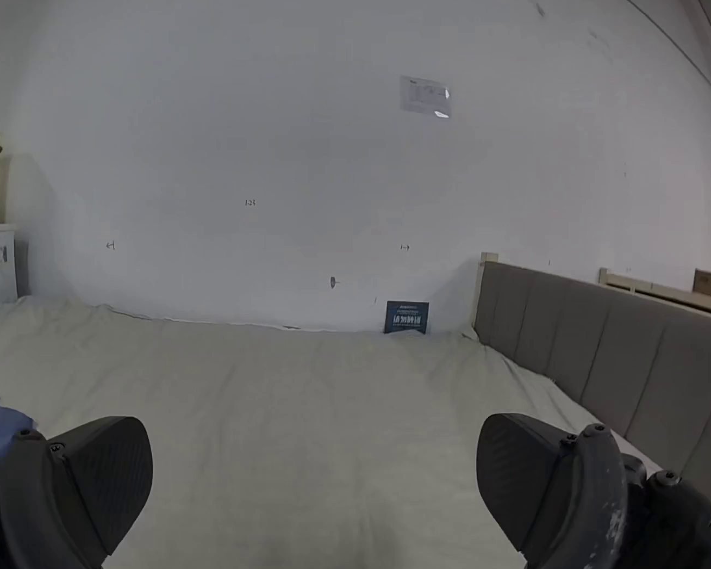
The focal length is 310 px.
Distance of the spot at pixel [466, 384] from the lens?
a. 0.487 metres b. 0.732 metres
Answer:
b. 0.732 metres
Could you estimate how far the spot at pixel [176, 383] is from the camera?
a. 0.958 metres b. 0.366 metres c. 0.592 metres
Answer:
c. 0.592 metres
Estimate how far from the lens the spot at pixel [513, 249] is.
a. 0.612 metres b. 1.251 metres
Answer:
b. 1.251 metres
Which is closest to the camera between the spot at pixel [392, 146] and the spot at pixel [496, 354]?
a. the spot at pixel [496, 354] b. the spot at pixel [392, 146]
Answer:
a. the spot at pixel [496, 354]
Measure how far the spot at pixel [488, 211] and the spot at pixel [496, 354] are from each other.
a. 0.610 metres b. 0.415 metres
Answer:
a. 0.610 metres
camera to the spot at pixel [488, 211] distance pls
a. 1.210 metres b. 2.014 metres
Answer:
a. 1.210 metres
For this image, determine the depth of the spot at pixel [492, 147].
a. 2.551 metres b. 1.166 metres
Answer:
b. 1.166 metres
